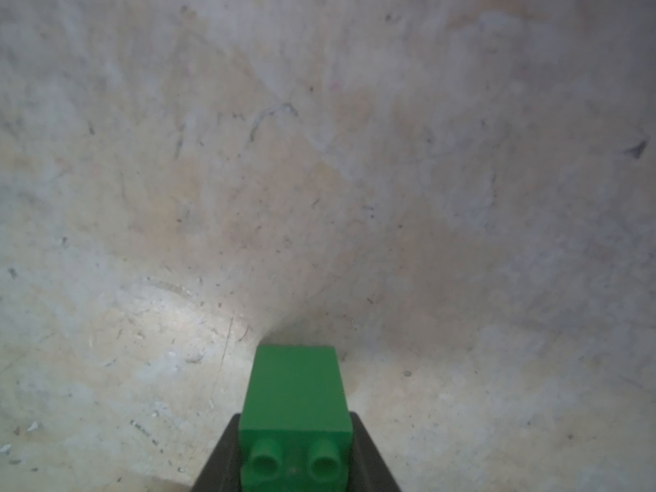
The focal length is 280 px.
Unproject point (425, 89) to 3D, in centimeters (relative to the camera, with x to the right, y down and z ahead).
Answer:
(3.0, -4.5, 9.3)

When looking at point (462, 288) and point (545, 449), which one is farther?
point (545, 449)

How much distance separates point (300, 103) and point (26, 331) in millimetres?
139

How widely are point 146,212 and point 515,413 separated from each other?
0.558ft

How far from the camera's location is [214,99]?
0.288ft

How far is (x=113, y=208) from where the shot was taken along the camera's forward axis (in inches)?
3.63

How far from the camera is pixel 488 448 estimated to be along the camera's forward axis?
0.13 m

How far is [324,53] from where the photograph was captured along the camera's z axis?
8.8 cm

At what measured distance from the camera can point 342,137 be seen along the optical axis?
0.09 meters

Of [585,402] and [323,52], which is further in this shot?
[585,402]

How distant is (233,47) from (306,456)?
11.3 centimetres

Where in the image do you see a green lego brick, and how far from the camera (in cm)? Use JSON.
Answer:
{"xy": [294, 396], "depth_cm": 8.3}

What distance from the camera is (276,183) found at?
9.5 centimetres

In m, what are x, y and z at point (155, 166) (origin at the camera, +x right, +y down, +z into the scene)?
(-0.060, -0.025, 0.090)

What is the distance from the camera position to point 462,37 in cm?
9.1

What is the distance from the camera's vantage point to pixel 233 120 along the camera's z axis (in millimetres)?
90

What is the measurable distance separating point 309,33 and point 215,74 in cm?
3.1

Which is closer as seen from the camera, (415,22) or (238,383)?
(415,22)
